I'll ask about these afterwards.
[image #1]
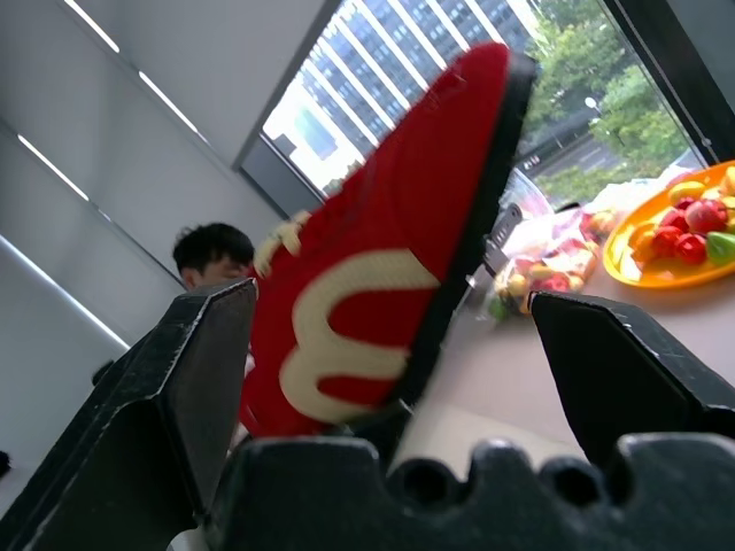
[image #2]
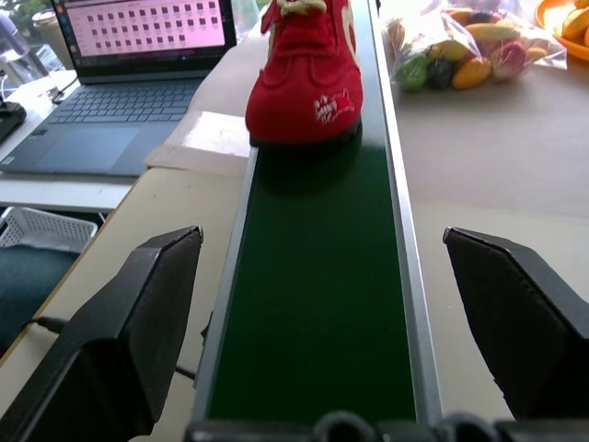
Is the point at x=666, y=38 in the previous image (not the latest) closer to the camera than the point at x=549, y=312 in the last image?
No.
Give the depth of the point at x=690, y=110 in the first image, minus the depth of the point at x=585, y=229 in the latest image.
17.8 inches.
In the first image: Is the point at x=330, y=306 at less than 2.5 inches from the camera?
No.
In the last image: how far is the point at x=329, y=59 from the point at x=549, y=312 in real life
Roughly 6.1 inches.
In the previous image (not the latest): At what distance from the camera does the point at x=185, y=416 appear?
Roughly 2.4 inches.
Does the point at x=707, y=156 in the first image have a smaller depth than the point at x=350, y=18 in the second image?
No.
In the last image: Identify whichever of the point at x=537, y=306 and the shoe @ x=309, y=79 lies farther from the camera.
The shoe @ x=309, y=79.
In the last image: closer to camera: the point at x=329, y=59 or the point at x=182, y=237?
The point at x=182, y=237.
